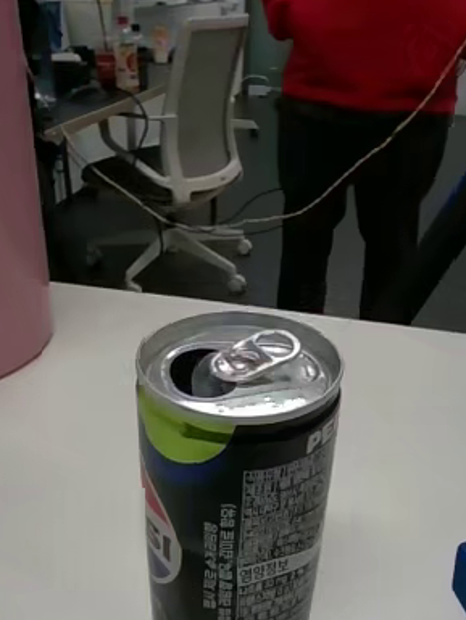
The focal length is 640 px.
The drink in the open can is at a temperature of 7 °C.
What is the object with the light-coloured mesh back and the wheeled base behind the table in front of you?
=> An office chair
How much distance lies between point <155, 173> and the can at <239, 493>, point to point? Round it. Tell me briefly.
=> The distance is about 220 cm.
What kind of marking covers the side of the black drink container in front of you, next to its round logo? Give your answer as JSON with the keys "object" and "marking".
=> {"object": "drink can", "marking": "small printed Korean text"}
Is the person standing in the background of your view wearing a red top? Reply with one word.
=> Yes
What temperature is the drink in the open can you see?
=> 7 °C
